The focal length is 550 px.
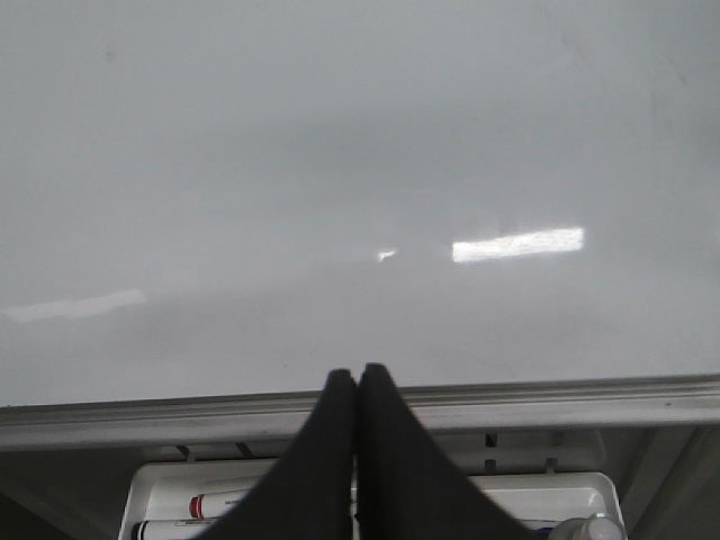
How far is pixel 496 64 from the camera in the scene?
21.1 centimetres

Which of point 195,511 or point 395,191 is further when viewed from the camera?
point 195,511

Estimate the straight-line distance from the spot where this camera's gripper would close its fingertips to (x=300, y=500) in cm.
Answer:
5.0

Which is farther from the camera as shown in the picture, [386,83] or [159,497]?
[159,497]

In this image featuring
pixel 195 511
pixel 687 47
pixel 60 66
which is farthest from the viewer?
pixel 195 511

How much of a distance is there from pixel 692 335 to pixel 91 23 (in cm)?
26.7

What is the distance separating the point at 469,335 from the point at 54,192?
18.4 centimetres

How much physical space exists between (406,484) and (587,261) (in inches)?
6.50

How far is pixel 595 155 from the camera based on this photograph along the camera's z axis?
0.21 metres

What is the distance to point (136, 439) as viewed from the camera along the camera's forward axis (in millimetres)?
237

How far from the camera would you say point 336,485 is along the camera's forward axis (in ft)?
0.24

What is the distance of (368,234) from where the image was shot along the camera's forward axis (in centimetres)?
22.3

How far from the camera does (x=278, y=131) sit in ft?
0.73

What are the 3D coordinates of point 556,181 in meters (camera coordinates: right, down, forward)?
(0.074, -0.029, 0.213)

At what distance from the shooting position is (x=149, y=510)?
0.36m

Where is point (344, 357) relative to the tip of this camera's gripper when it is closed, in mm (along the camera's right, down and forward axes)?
(-9, 9, 111)

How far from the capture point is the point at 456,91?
0.21 metres

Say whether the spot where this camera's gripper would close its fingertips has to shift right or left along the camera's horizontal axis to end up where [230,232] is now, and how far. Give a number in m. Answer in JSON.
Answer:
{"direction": "left", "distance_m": 0.057}

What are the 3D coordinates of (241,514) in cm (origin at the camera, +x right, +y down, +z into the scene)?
(-1.4, 3.0, 6.5)

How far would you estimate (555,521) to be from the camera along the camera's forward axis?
36.1 centimetres

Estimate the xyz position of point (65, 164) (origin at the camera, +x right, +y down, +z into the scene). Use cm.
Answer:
(-12.6, -3.9, 23.4)

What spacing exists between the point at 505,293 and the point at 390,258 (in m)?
0.05

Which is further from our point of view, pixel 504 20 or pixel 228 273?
pixel 228 273

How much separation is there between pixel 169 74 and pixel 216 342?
0.367 feet

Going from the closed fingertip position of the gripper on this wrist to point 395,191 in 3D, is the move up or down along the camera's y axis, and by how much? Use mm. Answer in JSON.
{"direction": "up", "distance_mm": 58}

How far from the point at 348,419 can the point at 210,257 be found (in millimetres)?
156

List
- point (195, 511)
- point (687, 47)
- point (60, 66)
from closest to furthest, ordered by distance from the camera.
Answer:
point (687, 47), point (60, 66), point (195, 511)
